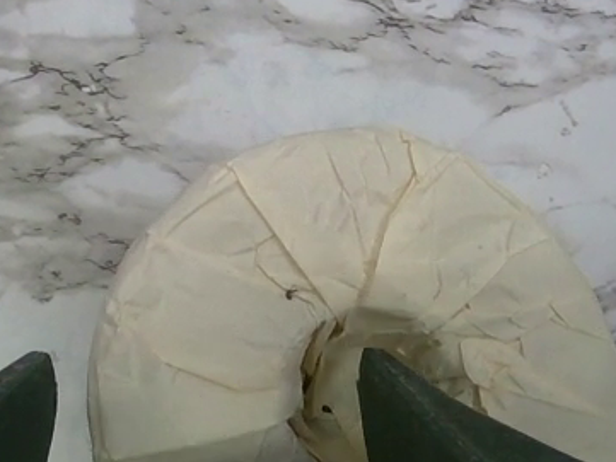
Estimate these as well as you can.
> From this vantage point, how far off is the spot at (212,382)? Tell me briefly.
4.9 inches or so.
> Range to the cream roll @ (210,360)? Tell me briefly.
Approximately 5.0 inches.
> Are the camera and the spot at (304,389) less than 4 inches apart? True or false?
false
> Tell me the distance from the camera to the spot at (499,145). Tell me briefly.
I'd say 11.4 inches.
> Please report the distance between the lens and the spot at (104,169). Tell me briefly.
Looks like 9.6 inches.
